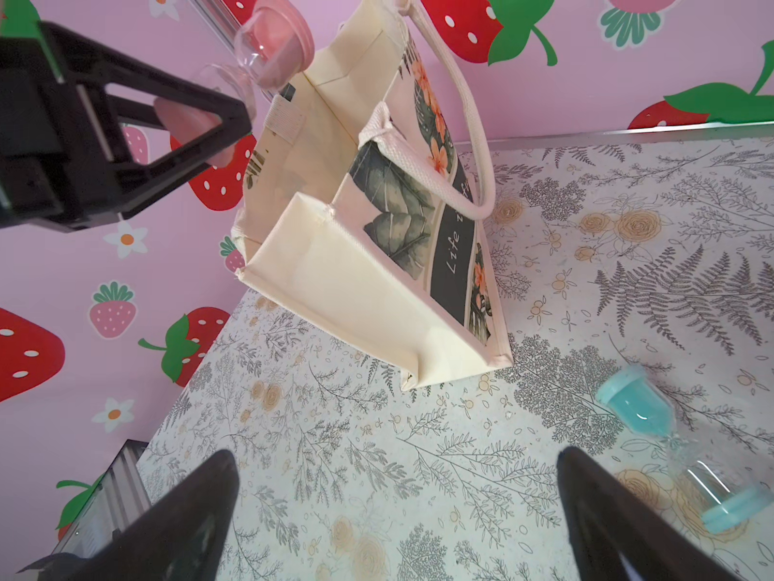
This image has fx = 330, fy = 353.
1. Is the gripper lined up with the canvas bag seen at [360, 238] to within 0.014 meters? Reply YES or NO.
NO
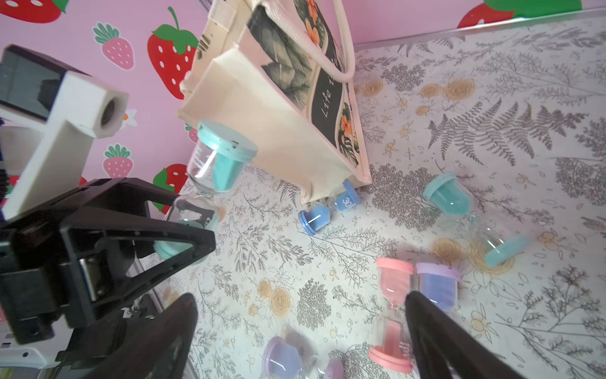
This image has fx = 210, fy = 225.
2. Is the gripper lined up with the cream canvas bag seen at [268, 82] to within 0.04 meters? Reply YES or NO.
NO
